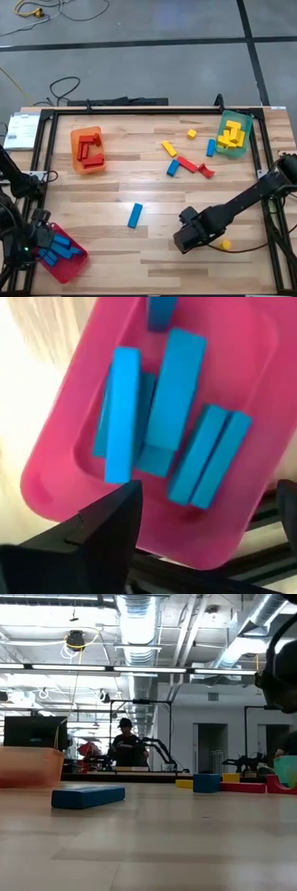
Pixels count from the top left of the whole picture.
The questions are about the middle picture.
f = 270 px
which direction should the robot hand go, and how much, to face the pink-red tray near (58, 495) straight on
8.5 centimeters left, 2.5 centimeters down.
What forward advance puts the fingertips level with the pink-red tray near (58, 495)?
About 4.2 centimeters.
